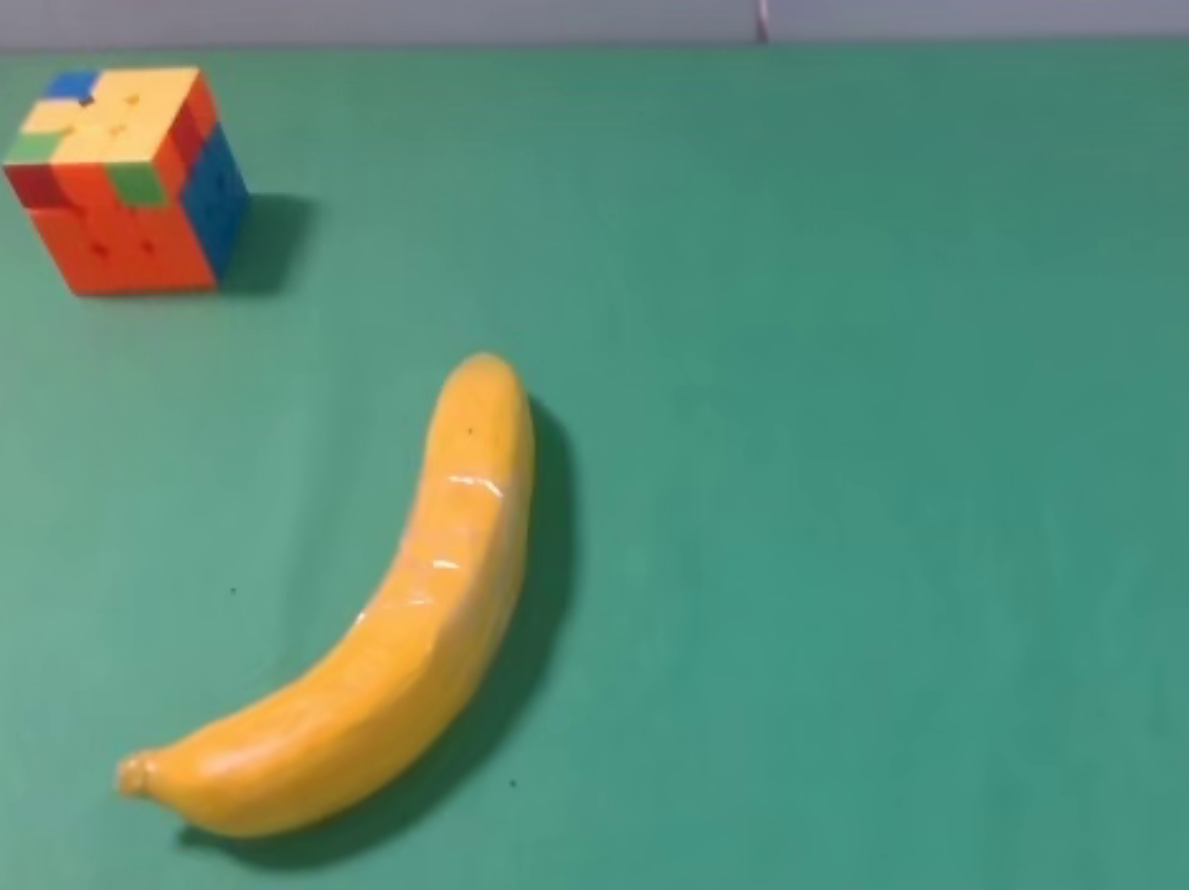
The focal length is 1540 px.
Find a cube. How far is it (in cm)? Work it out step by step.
Location: (122, 171)
Endpoints: (12, 184), (240, 176)
Apparent span = sqrt((240 - 12)^2 + (184 - 176)^2) = 228 px
Physical span: about 8.3 cm
Depth = focal length * physical span / apparent span = 1540 * 8.3 / 228 = 56.1 cm
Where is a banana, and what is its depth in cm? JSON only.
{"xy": [267, 772], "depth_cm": 40.1}
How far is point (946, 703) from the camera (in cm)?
44.0
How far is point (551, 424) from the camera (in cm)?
52.5
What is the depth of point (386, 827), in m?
0.42
